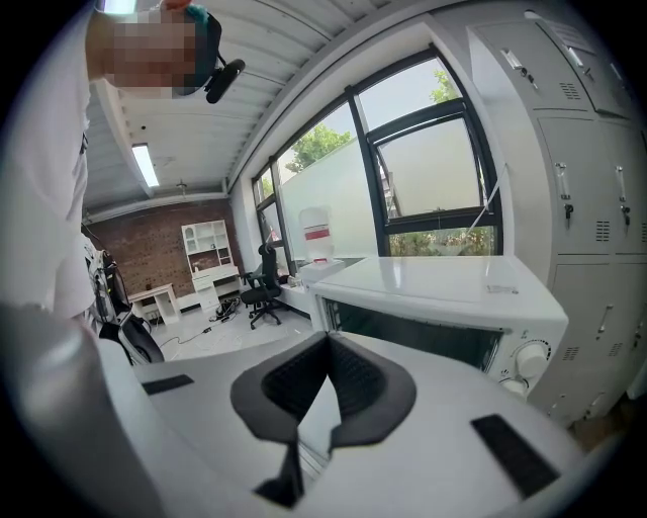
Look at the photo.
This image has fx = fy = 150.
> Is the separation between the spot at (201, 218) and the camera under 5.6 ft? Answer in JSON.
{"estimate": false}
> How far does the oven at (445, 294) lie from the point of view of this shot, in feet? Answer in JSON.
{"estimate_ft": 0.6}
> What depth does the camera see the spot at (362, 123) at, in feet? Answer in JSON.
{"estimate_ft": 3.7}
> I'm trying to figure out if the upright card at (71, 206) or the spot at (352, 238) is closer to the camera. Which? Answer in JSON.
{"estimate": null}
